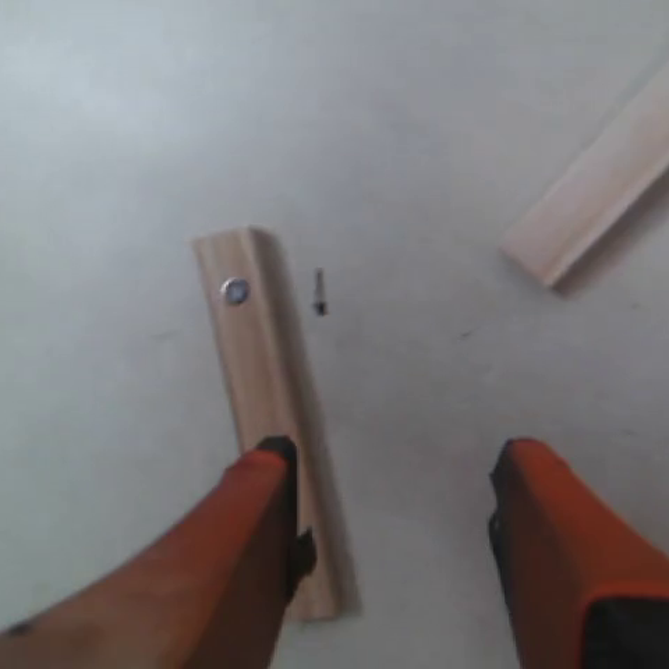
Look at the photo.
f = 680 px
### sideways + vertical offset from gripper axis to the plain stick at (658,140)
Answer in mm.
right: 63 millimetres / up: 51 millimetres

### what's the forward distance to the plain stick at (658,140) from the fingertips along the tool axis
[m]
0.071 metres

